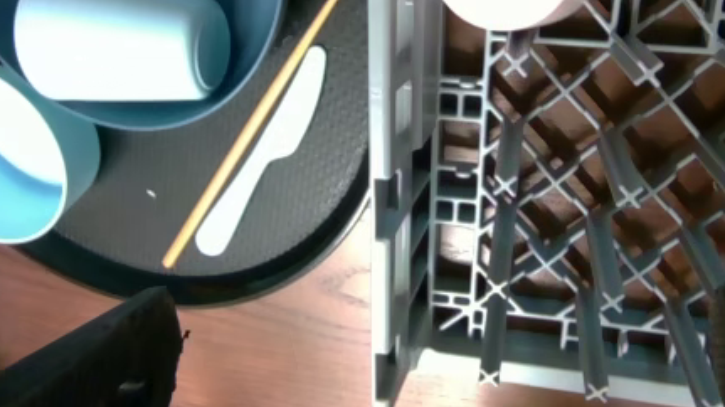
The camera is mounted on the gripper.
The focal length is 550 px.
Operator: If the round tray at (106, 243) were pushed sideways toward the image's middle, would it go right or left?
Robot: right
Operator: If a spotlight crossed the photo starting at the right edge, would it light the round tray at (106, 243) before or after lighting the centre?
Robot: after
